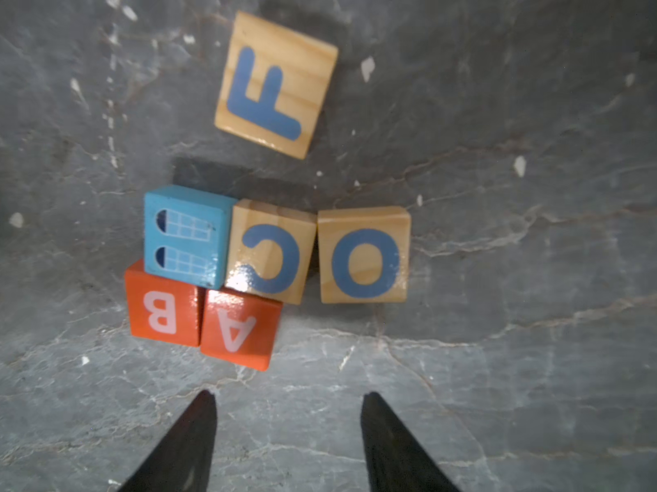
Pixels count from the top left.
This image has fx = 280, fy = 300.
Which one is less deep in the scene, the spot at pixel (52, 185) or the spot at pixel (43, 328)?
=> spot at pixel (52, 185)
Need the farther of the spot at pixel (53, 33) and the spot at pixel (601, 285) from the camera.
=> spot at pixel (601, 285)
Report the depth value at the spot at pixel (474, 119). Answer in centimetres.
=> 9.6
